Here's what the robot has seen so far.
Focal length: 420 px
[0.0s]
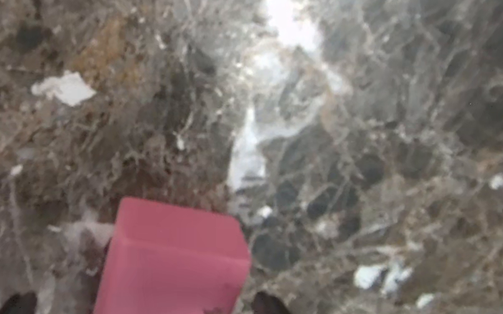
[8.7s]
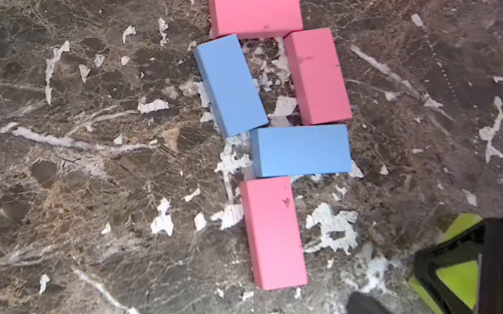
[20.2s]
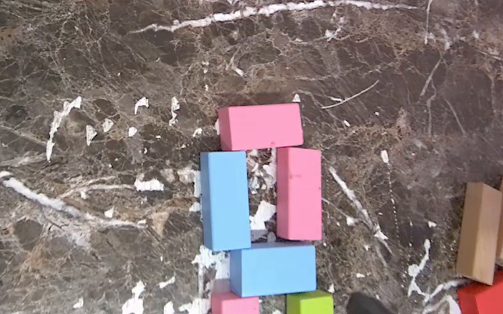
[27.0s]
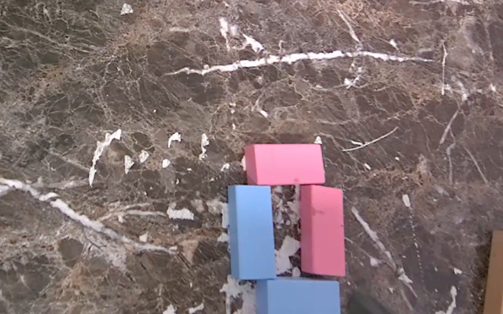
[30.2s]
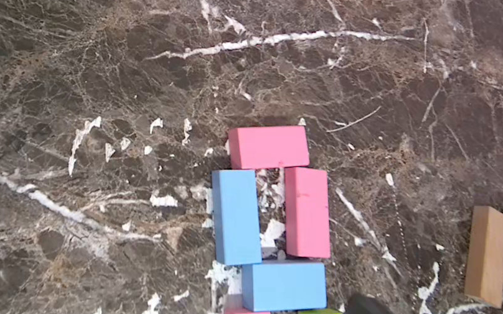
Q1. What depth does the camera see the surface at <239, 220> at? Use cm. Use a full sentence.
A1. Along the camera's viewing axis, the surface at <239, 220> is 31.2cm out.

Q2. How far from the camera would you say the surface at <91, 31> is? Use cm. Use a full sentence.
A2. The camera sees the surface at <91, 31> at a depth of 27.6cm.

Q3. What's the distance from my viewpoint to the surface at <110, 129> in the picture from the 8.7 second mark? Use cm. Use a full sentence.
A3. The camera sees the surface at <110, 129> in the picture from the 8.7 second mark at a depth of 26.1cm.

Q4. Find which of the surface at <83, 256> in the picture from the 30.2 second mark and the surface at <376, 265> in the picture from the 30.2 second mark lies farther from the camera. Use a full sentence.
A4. Comparing the surface at <83, 256> in the picture from the 30.2 second mark with the surface at <376, 265> in the picture from the 30.2 second mark, the object at greater depth is the surface at <376, 265> in the picture from the 30.2 second mark.

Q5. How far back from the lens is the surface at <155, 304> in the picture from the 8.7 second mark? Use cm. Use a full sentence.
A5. The distance from the camera to the surface at <155, 304> in the picture from the 8.7 second mark comes out to 26.5cm.

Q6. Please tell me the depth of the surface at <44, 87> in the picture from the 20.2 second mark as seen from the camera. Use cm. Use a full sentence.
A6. The surface at <44, 87> in the picture from the 20.2 second mark sits 23.7cm from the camera.

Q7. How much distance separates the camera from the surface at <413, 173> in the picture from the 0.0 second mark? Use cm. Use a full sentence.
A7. From the lens, the surface at <413, 173> in the picture from the 0.0 second mark is about 11.8cm away.

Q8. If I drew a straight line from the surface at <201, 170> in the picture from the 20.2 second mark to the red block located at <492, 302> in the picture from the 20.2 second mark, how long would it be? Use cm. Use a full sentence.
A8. Going straight from the surface at <201, 170> in the picture from the 20.2 second mark to the red block located at <492, 302> in the picture from the 20.2 second mark covers 27.7cm.

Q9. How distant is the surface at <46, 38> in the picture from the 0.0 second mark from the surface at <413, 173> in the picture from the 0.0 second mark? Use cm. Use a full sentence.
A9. The 3D distance between the surface at <413, 173> in the picture from the 0.0 second mark and the surface at <46, 38> in the picture from the 0.0 second mark comes to 9.3cm.

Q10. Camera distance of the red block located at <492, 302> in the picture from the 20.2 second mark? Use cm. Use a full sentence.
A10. The red block located at <492, 302> in the picture from the 20.2 second mark has a depth from the camera of 42.9cm.

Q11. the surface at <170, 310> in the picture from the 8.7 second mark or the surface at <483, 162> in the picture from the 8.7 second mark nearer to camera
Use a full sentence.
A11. Out of the surface at <170, 310> in the picture from the 8.7 second mark and the surface at <483, 162> in the picture from the 8.7 second mark, closest to the camera is the surface at <170, 310> in the picture from the 8.7 second mark.

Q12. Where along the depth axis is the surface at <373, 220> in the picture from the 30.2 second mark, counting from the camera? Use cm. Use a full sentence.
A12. Looking through the camera, the surface at <373, 220> in the picture from the 30.2 second mark is about 39.5cm away.

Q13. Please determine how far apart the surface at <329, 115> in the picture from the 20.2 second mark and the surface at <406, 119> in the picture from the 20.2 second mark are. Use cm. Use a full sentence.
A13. From the surface at <329, 115> in the picture from the 20.2 second mark to the surface at <406, 119> in the picture from the 20.2 second mark it is 8.2cm.

